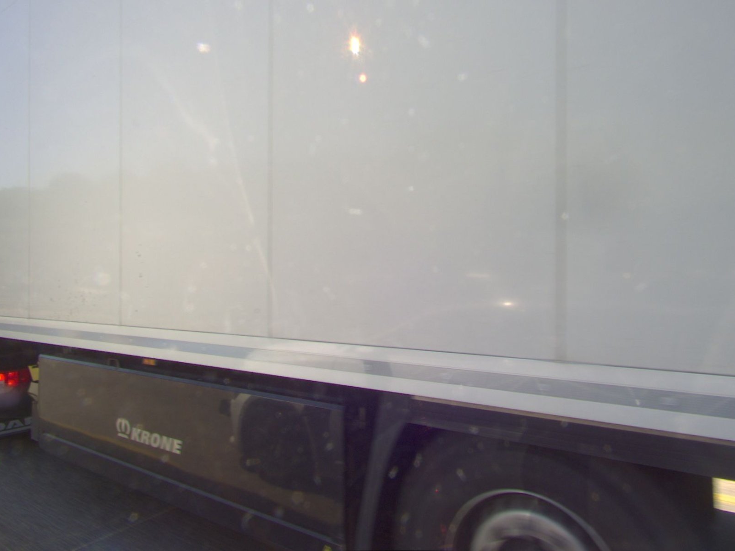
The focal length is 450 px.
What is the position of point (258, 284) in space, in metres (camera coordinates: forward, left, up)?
(2.01, 0.50, -0.04)

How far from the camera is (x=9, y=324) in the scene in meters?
3.50

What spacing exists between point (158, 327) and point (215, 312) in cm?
47

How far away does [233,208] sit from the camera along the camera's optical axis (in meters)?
2.11

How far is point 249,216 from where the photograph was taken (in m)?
2.03

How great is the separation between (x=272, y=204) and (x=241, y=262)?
302 mm

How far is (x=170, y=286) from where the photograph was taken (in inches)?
92.1

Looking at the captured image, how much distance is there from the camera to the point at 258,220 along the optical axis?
2019mm

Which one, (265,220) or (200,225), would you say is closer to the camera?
(265,220)

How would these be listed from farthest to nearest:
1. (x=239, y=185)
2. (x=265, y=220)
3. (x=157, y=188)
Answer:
1. (x=157, y=188)
2. (x=239, y=185)
3. (x=265, y=220)

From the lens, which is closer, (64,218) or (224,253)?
(224,253)

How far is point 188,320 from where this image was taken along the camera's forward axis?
88.5 inches

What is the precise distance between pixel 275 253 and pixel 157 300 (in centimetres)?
83

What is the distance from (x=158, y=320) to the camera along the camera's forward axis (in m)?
2.40

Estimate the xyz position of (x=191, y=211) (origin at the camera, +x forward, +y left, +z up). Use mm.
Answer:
(2272, 889, 298)

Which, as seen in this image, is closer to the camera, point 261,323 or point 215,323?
point 261,323

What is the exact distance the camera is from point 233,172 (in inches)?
82.8

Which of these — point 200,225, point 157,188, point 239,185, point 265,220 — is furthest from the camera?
point 157,188

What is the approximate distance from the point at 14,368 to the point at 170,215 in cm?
276

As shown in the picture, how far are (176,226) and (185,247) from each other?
0.13 metres

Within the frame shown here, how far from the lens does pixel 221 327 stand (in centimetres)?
211

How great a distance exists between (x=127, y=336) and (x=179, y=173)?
895 mm

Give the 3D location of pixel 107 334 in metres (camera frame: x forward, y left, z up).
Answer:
(2.60, 1.49, -0.32)
